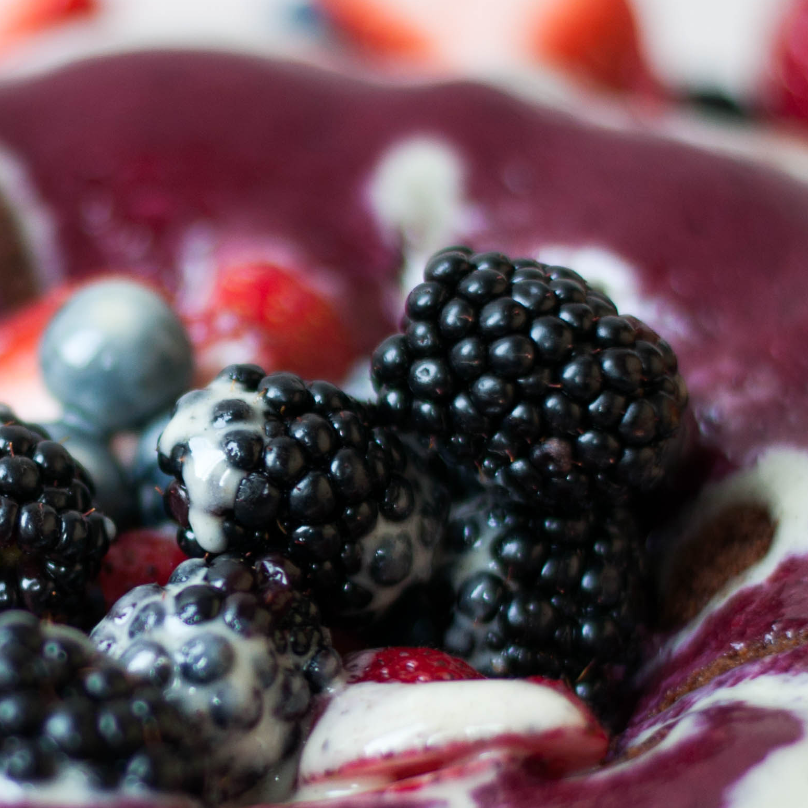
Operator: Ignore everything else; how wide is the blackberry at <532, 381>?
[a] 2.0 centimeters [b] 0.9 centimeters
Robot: a
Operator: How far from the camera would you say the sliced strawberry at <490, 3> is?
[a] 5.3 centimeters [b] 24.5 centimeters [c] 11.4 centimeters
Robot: b
